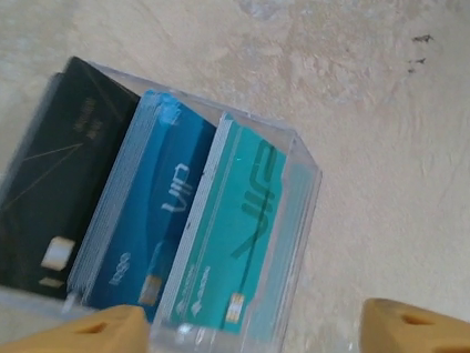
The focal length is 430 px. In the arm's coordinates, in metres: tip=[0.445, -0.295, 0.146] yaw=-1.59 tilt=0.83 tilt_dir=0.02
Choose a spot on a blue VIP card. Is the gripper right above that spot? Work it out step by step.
Blue VIP card: at (135, 266)
Going straight down, the gripper lands at: (257, 326)
Error right in the image ~ -0.047 m
Error up in the image ~ 0.021 m
Image right, in the arm's axes = (cos(yaw), sin(yaw)) = (cos(-1.59), sin(-1.59)) = (-0.019, -1.000)
Image up, in the arm's axes = (-sin(yaw), cos(yaw)) = (1.000, -0.019)
Move = error right * image right + error up * image up = -0.047 * (-0.019, -1.000) + 0.021 * (1.000, -0.019) = (0.022, 0.047) m
Target = tip + move = (0.445, -0.295) + (0.022, 0.047) = (0.467, -0.248) m
Length of the move = sqrt(0.022**2 + 0.047**2) = 0.052 m
Lined up (within 0.02 m)? 0.052 >= 0.02, so no
